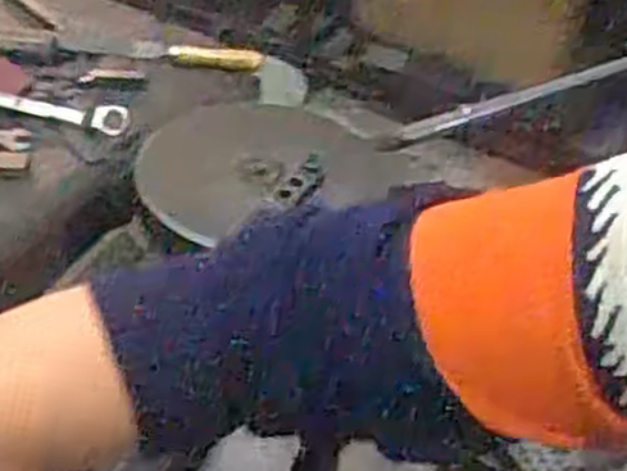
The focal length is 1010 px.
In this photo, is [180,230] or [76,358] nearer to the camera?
[76,358]

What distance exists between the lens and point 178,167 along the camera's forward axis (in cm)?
75.6

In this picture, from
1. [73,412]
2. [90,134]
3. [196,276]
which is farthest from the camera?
[90,134]

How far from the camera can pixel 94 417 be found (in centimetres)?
36.9

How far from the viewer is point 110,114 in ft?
2.816

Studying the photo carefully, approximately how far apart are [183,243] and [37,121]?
22.3cm

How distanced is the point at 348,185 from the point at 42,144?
27.0cm

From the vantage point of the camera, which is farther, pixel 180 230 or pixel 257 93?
pixel 257 93

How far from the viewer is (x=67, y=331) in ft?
1.219

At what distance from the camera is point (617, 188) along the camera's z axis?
320mm

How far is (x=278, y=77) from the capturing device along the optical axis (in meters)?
0.937

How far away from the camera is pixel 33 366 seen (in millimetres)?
365

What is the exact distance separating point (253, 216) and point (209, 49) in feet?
0.859

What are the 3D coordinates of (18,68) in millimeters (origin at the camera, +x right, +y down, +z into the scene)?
(-267, -151, 899)

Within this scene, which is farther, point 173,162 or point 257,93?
point 257,93

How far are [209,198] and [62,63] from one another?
0.275 metres

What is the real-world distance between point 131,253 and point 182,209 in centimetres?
5.0

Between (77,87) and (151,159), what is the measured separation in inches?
7.12

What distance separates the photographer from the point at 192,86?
91.8 cm

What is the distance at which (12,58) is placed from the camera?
35.79 inches

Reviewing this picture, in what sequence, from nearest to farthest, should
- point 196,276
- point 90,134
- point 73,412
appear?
1. point 73,412
2. point 196,276
3. point 90,134

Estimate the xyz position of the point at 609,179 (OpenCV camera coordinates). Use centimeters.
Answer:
(9.1, -1.7, 32.4)

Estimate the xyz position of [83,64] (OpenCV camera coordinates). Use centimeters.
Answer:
(-21.3, -15.8, 92.5)
